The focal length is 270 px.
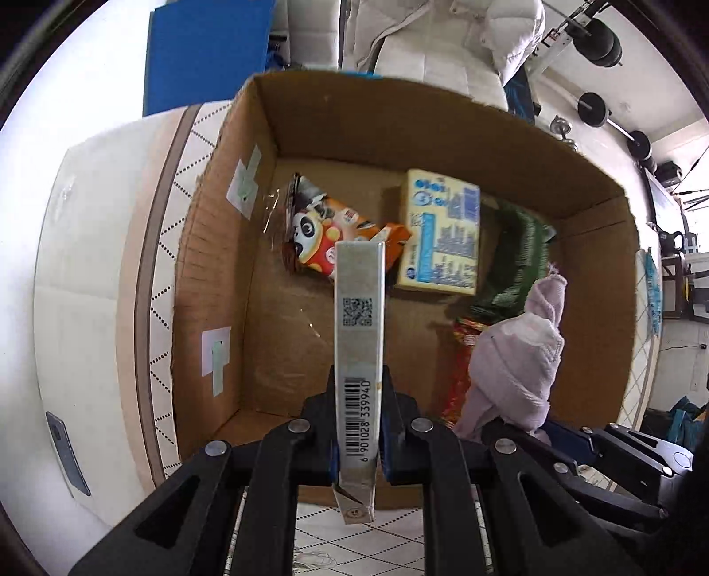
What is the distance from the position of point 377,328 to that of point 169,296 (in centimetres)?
23.8

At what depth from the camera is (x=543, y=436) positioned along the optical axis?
104 millimetres

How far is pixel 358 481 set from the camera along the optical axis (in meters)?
0.081

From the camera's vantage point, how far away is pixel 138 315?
215mm

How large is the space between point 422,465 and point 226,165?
175mm

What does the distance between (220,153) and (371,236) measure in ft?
0.367

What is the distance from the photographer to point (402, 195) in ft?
0.679

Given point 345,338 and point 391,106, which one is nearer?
point 345,338

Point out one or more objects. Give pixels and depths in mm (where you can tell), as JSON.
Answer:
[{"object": "thin white box", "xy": [359, 337], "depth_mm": 71}, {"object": "open cardboard box", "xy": [443, 115], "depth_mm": 146}, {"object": "phone", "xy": [67, 448]}]

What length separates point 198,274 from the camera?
135 millimetres

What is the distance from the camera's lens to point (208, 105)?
221mm

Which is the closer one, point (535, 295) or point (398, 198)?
point (535, 295)

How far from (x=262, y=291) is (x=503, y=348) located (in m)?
0.183

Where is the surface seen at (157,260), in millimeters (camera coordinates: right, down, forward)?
(-198, -41, 218)

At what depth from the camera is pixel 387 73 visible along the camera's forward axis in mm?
536

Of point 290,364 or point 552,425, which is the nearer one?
point 552,425

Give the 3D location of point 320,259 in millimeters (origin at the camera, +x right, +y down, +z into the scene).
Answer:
(-23, -27, 175)

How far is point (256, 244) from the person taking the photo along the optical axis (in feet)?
0.694
